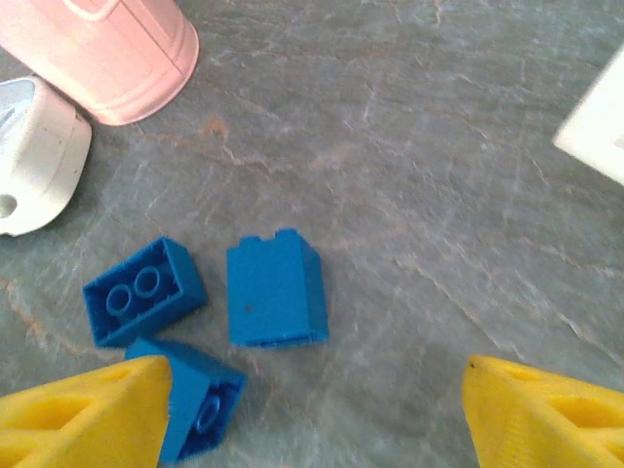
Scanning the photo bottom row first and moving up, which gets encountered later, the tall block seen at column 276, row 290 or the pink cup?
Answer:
the pink cup
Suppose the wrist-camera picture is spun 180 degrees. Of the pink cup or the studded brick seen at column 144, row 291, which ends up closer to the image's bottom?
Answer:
the pink cup
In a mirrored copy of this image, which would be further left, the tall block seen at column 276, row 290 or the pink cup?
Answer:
the tall block
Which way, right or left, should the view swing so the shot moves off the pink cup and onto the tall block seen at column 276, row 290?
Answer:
right
